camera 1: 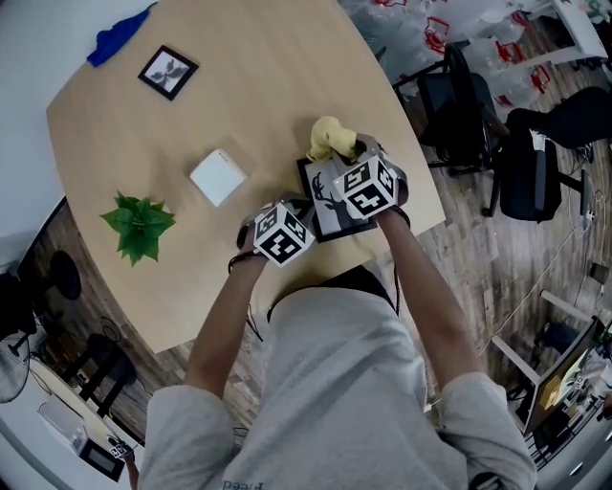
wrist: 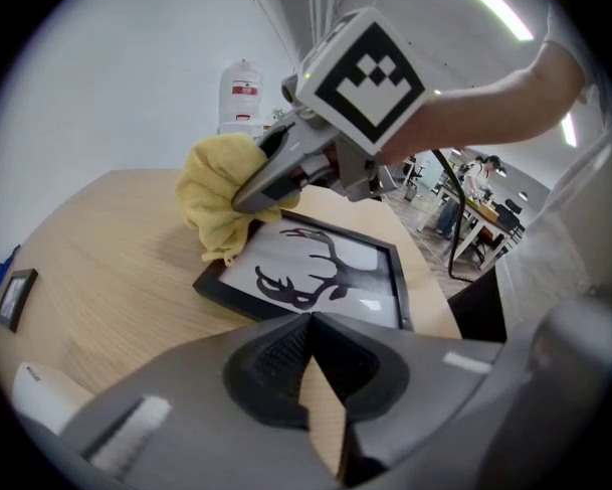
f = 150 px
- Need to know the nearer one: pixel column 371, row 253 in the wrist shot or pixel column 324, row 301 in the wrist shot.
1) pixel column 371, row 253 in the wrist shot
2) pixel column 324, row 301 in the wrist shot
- 2
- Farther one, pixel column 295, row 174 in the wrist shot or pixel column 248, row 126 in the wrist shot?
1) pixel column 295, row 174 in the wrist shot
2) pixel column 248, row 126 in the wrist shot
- 2
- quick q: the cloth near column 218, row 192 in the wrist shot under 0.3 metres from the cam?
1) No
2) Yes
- 2
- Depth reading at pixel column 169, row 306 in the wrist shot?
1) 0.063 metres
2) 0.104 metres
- 2
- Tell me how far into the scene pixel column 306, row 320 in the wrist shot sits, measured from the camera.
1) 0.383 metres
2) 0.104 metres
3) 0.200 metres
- 2
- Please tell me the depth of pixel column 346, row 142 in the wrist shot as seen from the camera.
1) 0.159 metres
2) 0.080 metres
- 2
